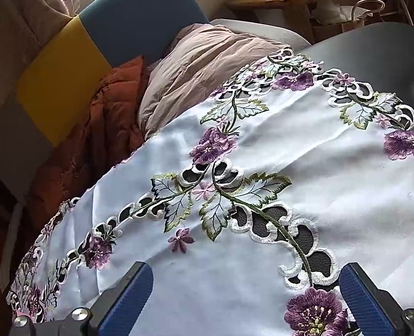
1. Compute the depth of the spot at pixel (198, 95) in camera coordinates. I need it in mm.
460 millimeters
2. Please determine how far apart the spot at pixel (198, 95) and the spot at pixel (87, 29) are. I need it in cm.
60.8 centimeters
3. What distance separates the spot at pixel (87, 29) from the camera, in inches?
26.9 inches
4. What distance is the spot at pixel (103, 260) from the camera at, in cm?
27.6 centimeters
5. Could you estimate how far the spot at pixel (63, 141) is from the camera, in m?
0.761 meters
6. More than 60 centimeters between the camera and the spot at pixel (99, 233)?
nope
